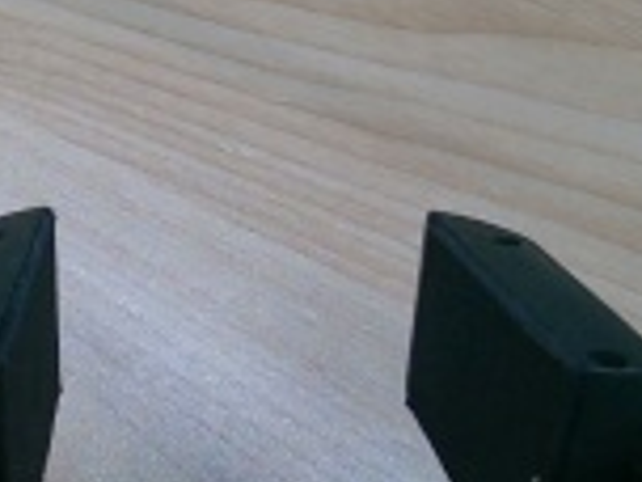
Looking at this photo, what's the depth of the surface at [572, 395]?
Estimated at 77 mm.

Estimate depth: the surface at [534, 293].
The camera is 89 mm from the surface at [534, 293].

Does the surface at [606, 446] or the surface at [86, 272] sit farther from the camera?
The farther one is the surface at [86, 272].

